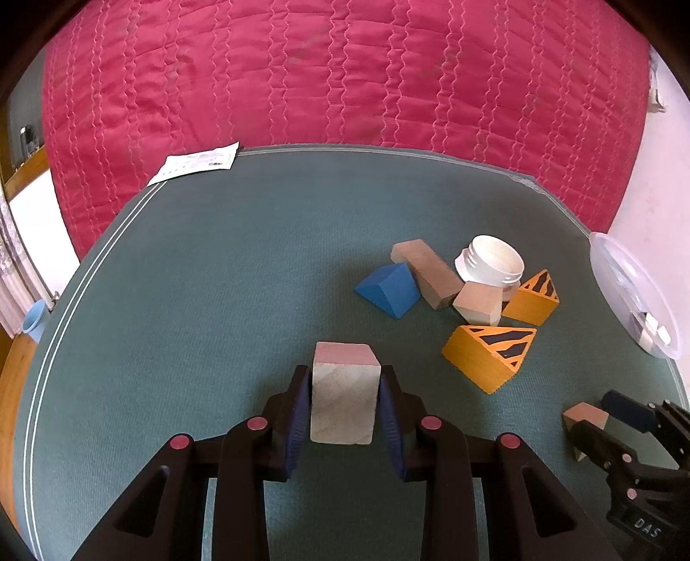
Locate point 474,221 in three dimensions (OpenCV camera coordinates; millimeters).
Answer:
(146, -93, 269)

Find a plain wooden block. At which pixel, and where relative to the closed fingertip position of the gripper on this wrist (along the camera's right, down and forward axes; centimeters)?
(344, 395), offset (-0.1, 0.4, -2.3)

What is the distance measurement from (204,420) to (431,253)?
0.19 m

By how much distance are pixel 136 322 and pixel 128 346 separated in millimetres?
21

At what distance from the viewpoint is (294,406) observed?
88mm

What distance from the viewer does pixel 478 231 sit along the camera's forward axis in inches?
10.12

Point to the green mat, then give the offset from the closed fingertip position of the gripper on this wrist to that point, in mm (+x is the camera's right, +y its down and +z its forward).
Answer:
(216, 281), offset (-97, -51, 51)

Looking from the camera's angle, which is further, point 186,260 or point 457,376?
point 186,260

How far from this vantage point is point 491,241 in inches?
7.94

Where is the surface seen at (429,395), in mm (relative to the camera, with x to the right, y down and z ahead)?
(46, 51, 136)

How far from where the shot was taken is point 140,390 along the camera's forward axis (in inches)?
4.70

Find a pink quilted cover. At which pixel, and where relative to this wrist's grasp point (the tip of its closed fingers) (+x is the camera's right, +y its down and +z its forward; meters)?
(345, 74), offset (-0.002, -0.419, 0.194)

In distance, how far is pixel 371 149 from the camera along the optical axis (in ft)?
1.32

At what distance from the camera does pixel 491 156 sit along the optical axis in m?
0.44

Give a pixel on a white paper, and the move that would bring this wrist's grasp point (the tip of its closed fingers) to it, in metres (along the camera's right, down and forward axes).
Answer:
(196,166), offset (-0.234, -0.247, 0.197)

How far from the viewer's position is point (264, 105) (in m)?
0.35

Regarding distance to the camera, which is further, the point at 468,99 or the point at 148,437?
the point at 468,99

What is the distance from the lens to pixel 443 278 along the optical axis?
0.18 m

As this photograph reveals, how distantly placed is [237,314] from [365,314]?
0.275 ft

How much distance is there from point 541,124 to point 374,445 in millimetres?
674

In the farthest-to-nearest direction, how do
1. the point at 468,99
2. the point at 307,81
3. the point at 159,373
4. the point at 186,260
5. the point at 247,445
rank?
the point at 468,99, the point at 307,81, the point at 186,260, the point at 159,373, the point at 247,445
